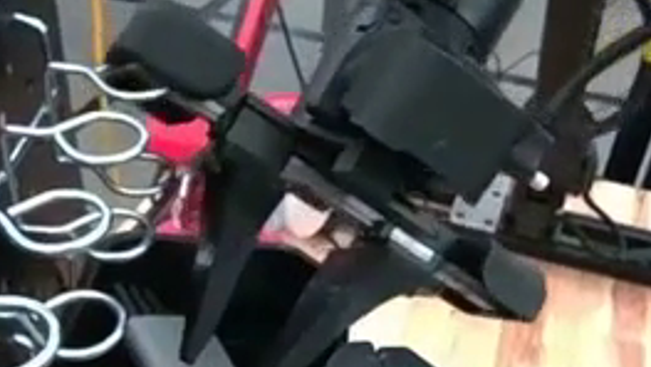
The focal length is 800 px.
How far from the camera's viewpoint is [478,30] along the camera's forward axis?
0.308m

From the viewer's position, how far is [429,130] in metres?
0.281

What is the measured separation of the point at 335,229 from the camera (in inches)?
12.61

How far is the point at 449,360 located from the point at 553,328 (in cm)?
11.9

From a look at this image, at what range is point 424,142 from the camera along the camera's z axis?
11.08 inches

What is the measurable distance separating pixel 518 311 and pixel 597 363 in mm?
485

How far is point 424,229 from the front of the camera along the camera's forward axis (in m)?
0.298

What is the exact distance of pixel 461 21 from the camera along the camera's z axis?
0.305m

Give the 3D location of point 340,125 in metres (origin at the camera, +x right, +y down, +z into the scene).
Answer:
(0.005, -0.020, 0.290)

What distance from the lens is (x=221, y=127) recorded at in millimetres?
290

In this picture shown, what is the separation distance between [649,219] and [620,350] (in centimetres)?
23.1

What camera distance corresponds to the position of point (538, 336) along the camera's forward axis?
30.18 inches

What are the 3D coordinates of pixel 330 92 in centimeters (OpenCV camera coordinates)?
(0.2, -3.1, 28.6)

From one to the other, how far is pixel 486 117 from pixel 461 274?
6.1cm

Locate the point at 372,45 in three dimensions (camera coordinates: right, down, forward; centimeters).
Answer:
(1.6, -4.7, 28.4)

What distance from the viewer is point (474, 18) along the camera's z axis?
306 mm
